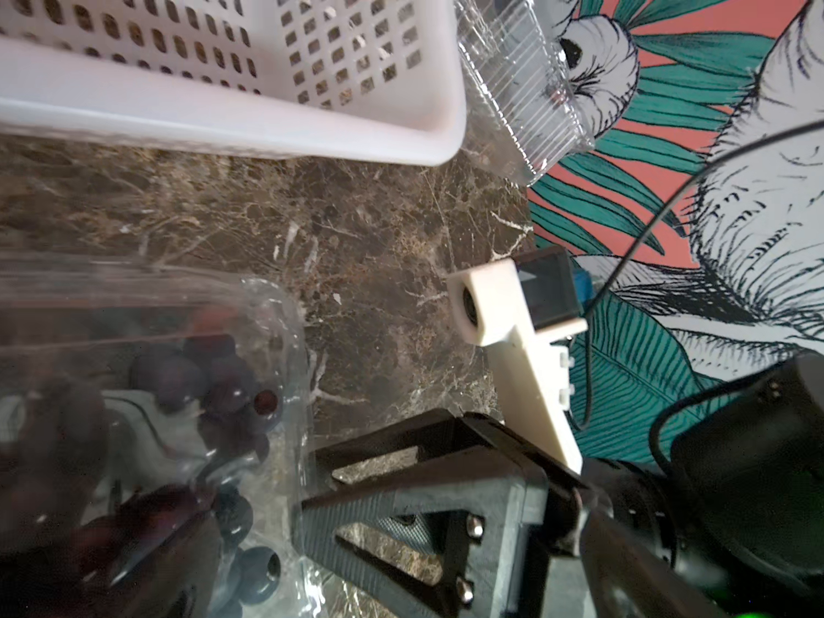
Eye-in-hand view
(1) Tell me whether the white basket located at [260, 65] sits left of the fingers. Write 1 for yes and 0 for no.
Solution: 1
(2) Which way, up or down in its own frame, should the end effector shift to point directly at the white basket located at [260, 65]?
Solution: up
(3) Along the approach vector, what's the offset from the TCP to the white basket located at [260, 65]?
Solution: 8 inches
